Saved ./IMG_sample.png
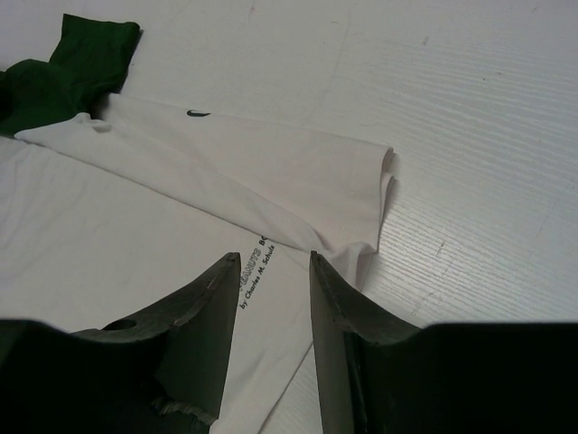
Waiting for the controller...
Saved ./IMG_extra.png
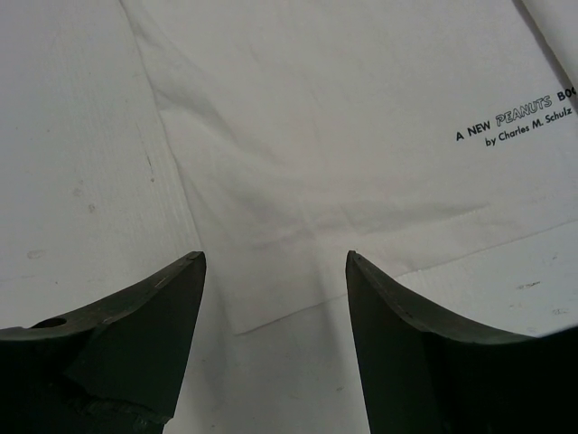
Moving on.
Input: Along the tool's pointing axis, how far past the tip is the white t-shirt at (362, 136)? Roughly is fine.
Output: 11 centimeters
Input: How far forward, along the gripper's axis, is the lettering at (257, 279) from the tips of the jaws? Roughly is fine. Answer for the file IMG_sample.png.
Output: 6 centimeters
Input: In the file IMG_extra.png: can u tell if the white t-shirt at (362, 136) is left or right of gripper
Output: right
